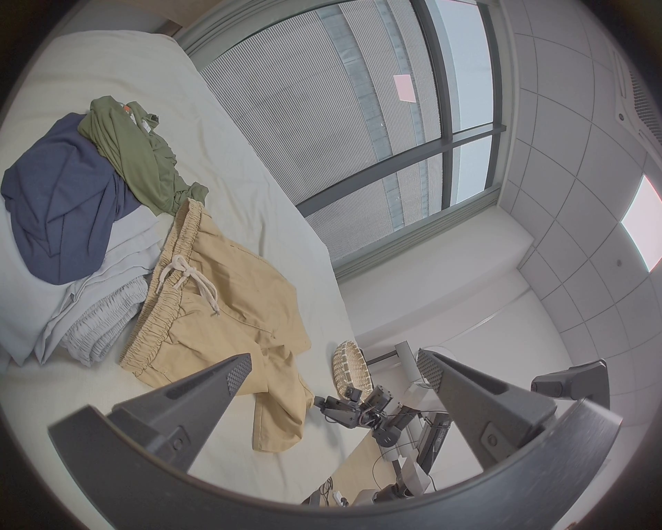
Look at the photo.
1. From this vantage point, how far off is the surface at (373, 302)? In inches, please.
83.8
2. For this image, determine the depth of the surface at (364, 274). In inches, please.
92.5
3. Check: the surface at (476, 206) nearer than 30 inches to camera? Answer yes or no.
No.
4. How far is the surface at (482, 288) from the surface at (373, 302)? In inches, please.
70.4
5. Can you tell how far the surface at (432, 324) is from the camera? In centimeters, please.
234.3
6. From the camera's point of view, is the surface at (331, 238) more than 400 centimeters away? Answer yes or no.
No.
